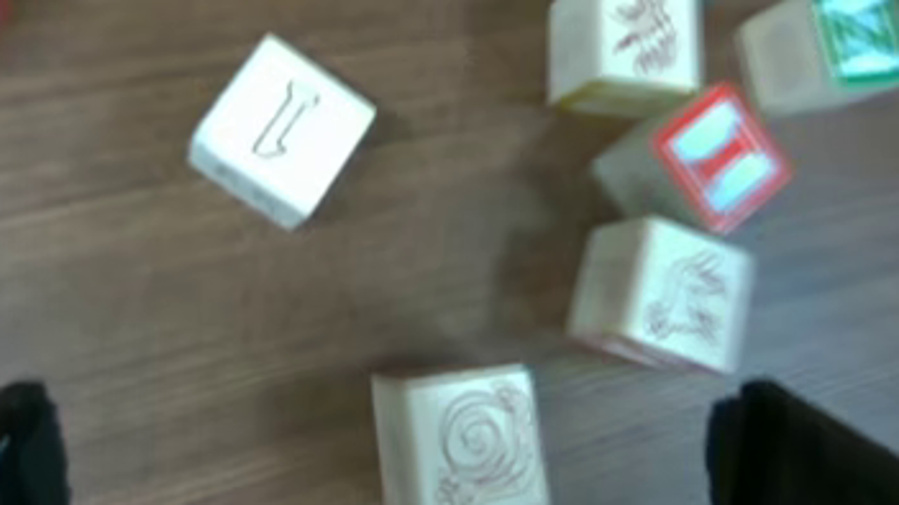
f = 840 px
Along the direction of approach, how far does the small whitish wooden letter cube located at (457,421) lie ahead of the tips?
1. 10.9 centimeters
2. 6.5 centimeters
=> 2. 6.5 centimeters
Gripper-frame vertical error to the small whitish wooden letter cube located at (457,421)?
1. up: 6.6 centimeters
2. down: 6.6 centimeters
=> 2. down: 6.6 centimeters
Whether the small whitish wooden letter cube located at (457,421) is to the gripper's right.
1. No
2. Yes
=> 2. Yes
